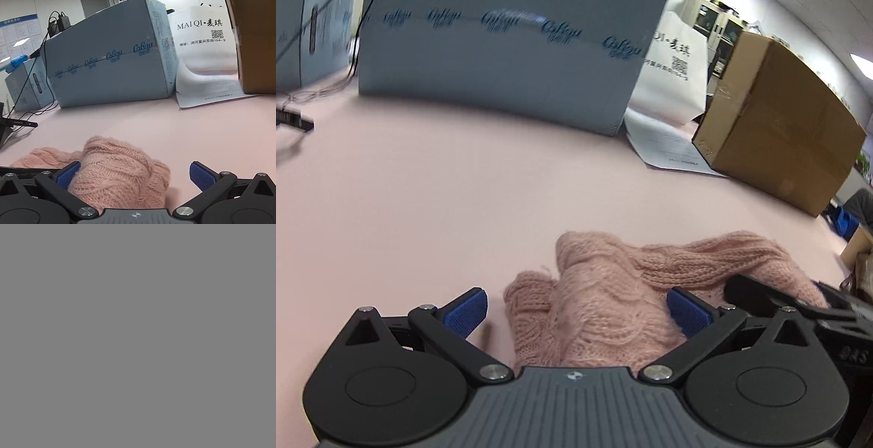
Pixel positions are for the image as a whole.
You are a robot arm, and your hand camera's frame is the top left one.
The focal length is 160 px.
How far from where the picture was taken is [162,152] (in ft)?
0.786

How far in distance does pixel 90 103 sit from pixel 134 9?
33.3cm

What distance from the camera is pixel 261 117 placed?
0.238 m

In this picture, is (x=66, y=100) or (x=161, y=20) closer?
(x=161, y=20)

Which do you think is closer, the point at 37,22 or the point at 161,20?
the point at 161,20

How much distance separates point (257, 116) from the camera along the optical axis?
0.245 metres

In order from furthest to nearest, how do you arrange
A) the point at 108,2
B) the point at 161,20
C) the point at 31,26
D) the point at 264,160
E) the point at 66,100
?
the point at 108,2 → the point at 31,26 → the point at 66,100 → the point at 161,20 → the point at 264,160

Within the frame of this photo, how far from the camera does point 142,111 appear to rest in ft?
1.271

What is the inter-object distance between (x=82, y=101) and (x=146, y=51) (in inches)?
11.59

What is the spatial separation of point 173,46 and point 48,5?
2.951m

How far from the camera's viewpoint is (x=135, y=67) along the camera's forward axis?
16.22 inches

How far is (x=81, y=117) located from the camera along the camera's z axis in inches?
18.42

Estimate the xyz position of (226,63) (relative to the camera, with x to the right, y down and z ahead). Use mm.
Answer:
(292, -164, 477)

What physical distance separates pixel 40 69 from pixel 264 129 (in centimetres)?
91.7

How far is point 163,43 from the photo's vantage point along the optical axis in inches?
14.92

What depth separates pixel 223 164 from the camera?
0.183m

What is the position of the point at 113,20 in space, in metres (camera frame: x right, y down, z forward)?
(-0.058, -0.230, 0.367)
